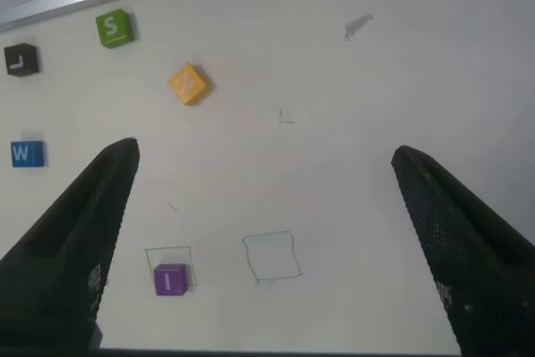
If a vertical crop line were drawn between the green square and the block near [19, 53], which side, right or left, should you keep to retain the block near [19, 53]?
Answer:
left
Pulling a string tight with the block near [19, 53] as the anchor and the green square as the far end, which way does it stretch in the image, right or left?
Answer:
right
